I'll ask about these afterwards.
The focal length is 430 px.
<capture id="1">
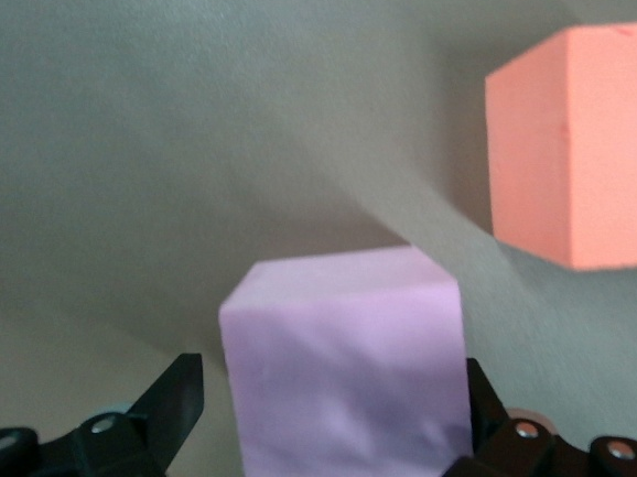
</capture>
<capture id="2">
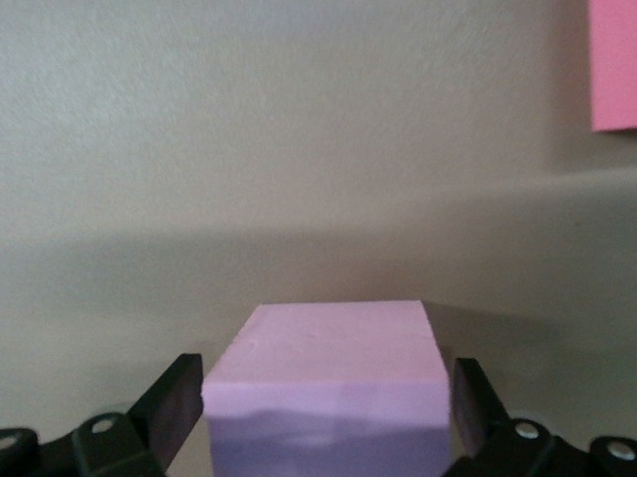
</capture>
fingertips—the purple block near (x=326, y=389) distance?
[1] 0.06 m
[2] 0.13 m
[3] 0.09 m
[1] 0.06 m
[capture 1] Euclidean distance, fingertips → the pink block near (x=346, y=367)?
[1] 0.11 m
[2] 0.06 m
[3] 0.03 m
[2] 0.06 m
